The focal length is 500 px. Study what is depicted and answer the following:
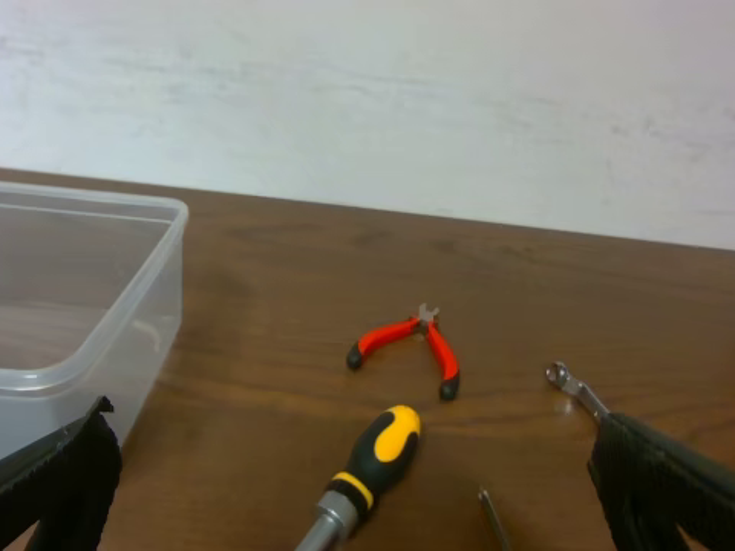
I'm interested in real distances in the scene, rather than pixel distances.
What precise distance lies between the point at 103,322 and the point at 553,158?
520mm

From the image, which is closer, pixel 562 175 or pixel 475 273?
pixel 475 273

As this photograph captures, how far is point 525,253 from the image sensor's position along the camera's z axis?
1.864 ft

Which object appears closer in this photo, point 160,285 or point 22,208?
point 160,285

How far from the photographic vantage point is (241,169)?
59.5 centimetres

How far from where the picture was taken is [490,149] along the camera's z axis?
584 millimetres

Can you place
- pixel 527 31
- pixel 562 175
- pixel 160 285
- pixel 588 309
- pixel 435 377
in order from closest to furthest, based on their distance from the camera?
pixel 160 285 → pixel 435 377 → pixel 588 309 → pixel 527 31 → pixel 562 175

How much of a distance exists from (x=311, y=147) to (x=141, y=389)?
36.3 centimetres

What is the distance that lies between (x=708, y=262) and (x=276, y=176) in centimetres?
52.8

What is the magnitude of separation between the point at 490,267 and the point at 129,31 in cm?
45.4

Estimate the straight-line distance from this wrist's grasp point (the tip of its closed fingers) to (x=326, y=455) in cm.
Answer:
21.8

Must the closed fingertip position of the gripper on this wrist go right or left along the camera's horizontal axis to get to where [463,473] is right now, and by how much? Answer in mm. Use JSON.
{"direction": "right", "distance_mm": 60}

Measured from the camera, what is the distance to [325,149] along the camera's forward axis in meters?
0.582

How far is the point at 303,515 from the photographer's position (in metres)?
0.265

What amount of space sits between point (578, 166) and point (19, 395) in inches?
22.98

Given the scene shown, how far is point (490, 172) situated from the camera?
0.597m

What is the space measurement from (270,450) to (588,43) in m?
0.505

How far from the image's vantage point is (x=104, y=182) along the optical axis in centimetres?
59.7

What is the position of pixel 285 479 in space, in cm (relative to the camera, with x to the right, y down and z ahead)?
(-4.7, 11.6, 28.1)

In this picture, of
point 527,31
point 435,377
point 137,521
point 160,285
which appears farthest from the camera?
point 527,31

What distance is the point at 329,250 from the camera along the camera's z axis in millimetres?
521

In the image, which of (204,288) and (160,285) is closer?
(160,285)

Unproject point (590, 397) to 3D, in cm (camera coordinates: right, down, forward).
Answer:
(16.0, 8.8, 36.2)

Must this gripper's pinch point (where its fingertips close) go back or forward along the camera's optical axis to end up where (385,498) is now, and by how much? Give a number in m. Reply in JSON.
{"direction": "forward", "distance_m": 0.184}

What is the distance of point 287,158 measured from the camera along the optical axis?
0.588 meters

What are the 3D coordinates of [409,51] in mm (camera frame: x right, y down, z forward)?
(44, -237, 524)

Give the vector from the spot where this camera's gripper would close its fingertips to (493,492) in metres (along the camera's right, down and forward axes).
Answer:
(0.077, 0.092, 0.196)
